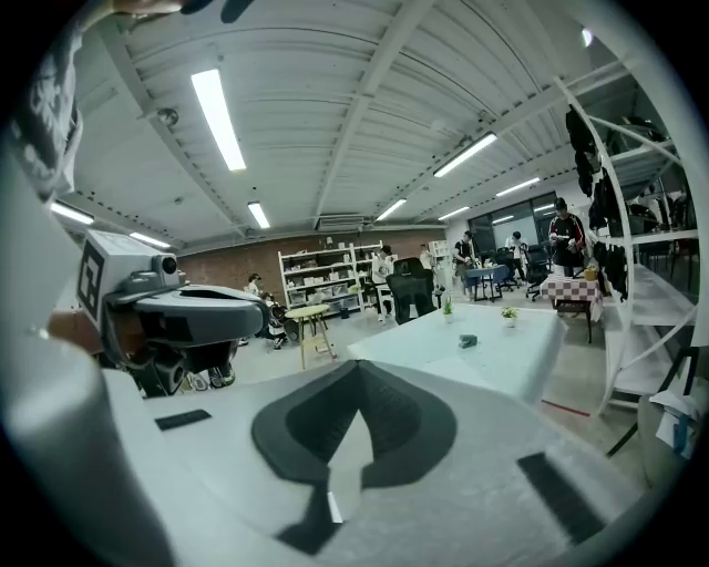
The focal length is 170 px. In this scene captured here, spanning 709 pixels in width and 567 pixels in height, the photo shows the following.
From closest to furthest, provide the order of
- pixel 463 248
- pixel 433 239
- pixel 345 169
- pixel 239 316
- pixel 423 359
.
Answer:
pixel 239 316 < pixel 423 359 < pixel 345 169 < pixel 463 248 < pixel 433 239

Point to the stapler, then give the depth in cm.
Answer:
(469, 341), 50.6 cm

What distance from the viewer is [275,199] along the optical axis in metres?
3.226

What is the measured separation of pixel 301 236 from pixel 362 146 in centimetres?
349.0

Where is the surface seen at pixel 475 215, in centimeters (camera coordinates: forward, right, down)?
(513.4, 438.8, -238.9)

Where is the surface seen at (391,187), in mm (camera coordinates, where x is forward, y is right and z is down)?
(3638, 834, -2216)

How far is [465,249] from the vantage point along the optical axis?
11.590ft

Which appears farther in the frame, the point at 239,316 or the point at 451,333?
the point at 451,333

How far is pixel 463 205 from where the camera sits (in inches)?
196.36

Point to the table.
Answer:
(533, 356)

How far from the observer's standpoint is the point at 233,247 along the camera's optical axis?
436.6 centimetres

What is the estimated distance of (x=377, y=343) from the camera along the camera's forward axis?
705mm

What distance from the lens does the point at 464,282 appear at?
3610 millimetres

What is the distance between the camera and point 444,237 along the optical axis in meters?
6.271

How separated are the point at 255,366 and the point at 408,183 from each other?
478.1cm

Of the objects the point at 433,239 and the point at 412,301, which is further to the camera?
the point at 433,239

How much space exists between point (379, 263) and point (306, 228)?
301.6cm

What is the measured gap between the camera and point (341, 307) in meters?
4.706

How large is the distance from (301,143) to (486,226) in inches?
251.39
